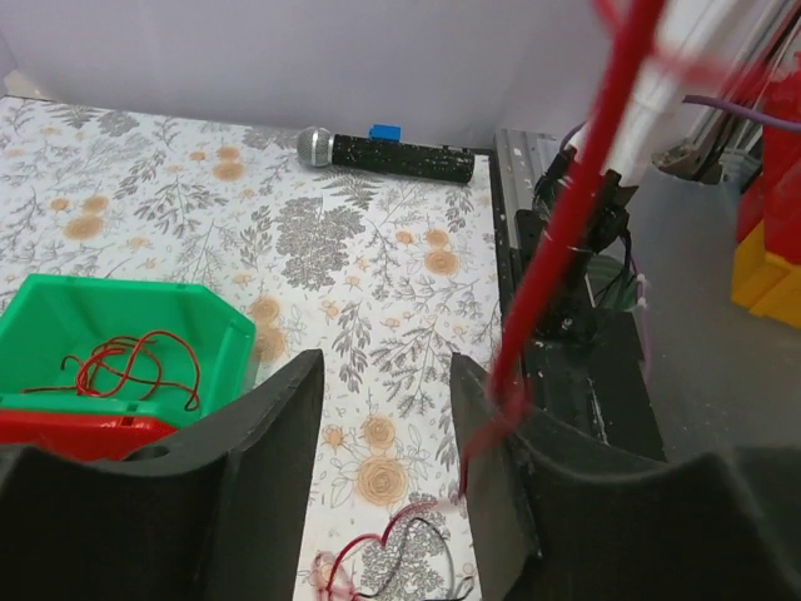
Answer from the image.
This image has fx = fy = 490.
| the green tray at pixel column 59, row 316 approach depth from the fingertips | 17.4 cm. |
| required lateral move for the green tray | Left. |
